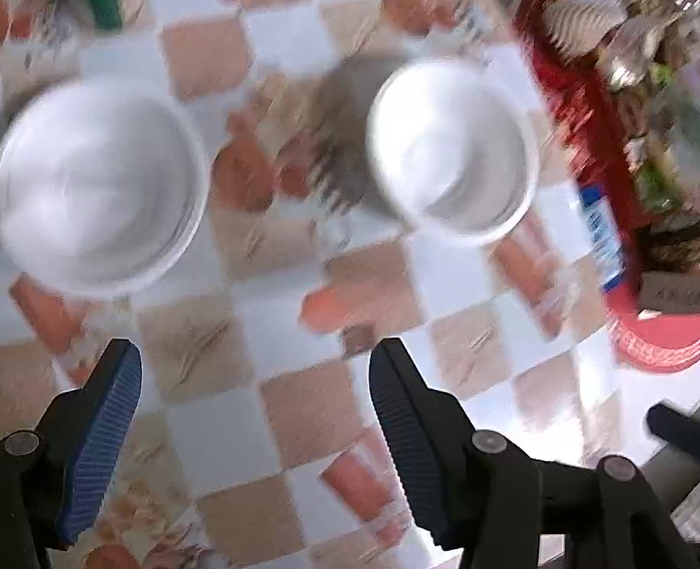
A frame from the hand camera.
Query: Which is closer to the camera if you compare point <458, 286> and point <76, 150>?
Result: point <76, 150>
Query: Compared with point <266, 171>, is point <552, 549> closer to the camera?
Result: no
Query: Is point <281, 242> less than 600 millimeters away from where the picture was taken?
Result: yes
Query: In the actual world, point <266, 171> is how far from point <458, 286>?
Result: roughly 160 millimeters
